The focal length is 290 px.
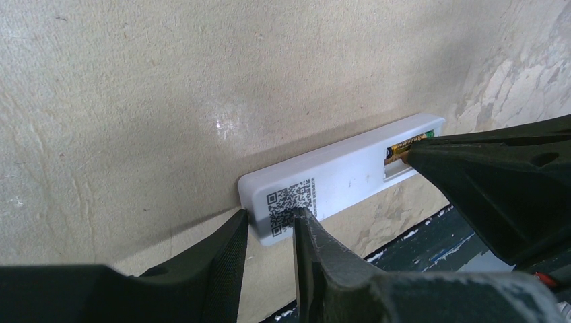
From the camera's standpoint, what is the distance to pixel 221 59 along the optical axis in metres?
0.125

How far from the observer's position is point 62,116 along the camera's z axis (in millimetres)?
103

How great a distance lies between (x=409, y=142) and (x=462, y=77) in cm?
8.8

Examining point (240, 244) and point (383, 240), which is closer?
point (240, 244)

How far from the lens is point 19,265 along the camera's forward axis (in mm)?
114

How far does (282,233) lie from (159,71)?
95mm

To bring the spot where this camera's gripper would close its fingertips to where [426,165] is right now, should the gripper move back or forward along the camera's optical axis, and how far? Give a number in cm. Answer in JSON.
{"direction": "forward", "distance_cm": 2.7}

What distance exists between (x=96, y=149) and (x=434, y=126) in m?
0.191

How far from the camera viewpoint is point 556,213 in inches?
5.16

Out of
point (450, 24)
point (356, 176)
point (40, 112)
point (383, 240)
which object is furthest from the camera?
point (383, 240)

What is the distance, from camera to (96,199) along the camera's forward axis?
120mm

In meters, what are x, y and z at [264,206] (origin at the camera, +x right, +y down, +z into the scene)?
(-0.012, 0.020, 0.140)

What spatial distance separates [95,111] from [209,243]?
6.6 centimetres

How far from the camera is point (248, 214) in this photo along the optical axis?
142 millimetres

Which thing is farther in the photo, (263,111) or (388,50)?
(388,50)

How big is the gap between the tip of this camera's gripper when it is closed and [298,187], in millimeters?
18

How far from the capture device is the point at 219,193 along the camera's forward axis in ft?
0.490

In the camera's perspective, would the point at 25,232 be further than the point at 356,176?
No

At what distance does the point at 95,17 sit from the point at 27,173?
0.203ft

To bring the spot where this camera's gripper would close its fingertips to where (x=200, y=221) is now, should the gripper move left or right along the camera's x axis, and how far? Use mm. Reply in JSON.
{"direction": "left", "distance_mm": 38}

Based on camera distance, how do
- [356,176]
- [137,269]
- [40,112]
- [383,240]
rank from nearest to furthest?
[40,112]
[137,269]
[356,176]
[383,240]

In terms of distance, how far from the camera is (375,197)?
0.222 meters

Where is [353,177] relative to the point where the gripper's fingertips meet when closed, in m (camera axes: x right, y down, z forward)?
(0.044, -0.017, 0.018)

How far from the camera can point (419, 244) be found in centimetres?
28.5

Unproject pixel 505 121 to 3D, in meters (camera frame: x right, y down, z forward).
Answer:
(0.218, -0.043, 0.290)

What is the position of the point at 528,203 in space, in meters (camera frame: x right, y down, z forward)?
(0.115, 0.019, 0.138)

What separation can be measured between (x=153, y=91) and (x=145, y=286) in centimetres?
9.5
